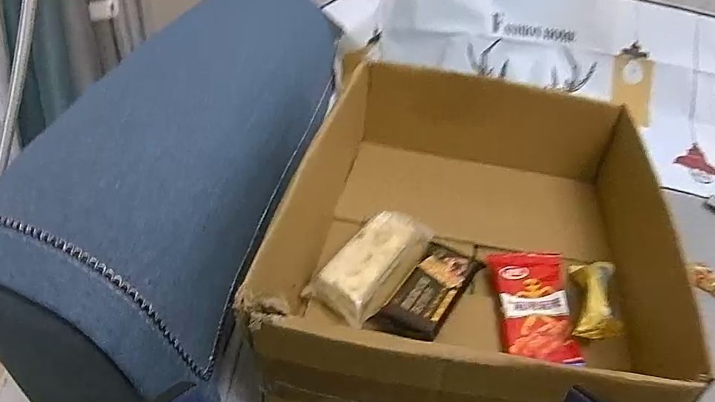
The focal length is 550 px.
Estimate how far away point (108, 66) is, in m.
0.811
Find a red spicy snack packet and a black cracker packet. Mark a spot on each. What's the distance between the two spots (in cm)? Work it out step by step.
Red spicy snack packet: pixel (528, 279), depth ≈ 44.4 cm
Black cracker packet: pixel (422, 303), depth ≈ 41.2 cm
Gap across the image ≈ 9.2 cm
Depth gap = 44.4 - 41.2 = 3.2 cm
Straight-line distance = √(gap across the image² + depth gap²) = √(9.2² + 3.2²) = 9.7 cm
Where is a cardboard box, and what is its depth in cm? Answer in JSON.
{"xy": [504, 167], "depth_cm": 58.0}
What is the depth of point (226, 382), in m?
0.389
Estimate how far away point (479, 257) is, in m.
0.482
